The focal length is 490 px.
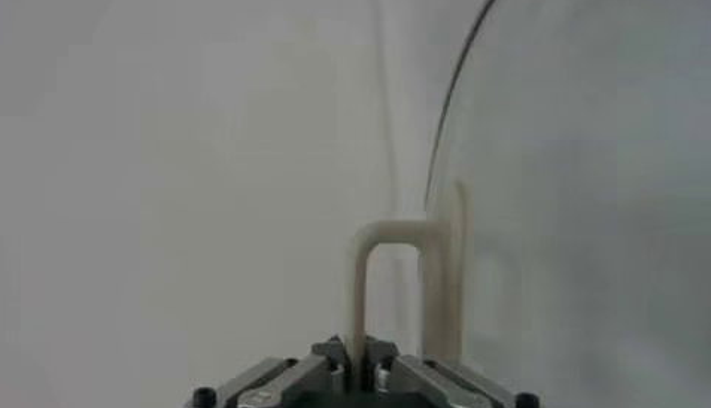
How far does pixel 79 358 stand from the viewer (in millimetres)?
574

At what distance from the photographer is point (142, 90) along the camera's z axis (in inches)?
22.57

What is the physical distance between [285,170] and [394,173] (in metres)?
0.131

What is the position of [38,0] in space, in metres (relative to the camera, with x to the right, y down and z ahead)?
(-0.370, -0.237, 0.560)

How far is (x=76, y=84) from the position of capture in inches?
22.30

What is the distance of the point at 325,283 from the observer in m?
0.599

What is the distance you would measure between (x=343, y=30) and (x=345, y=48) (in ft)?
0.068

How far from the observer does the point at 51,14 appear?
562 mm

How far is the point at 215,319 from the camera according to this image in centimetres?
58.8

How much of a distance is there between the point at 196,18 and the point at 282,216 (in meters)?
0.254

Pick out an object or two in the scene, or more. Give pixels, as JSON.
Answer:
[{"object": "glass lid", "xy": [631, 216]}, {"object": "handle", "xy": [388, 231]}]

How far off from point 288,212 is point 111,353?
0.914ft

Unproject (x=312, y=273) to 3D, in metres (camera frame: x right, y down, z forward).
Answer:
(-0.054, 0.085, 0.597)

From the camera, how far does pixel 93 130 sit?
0.569 metres

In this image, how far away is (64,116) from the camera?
0.566m
